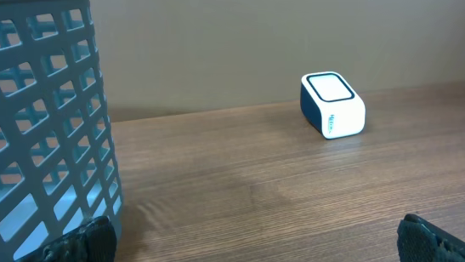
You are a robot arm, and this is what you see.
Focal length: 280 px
**In the eye-in-hand camera, how far vertically is the large grey plastic basket seen at x=36, y=124 from the gripper's approach line (millimeters)? Just the number. Use signs: + is up.**
+4

**Relative to my fingertips, how far to the side is the large grey plastic basket seen at x=36, y=124 (millimeters)? Just the number. Positive means right.**
-134

**Looking down the gripper's axis, how far ahead of the tips is the large grey plastic basket seen at x=36, y=124 (millimeters)? Just the number.**
80

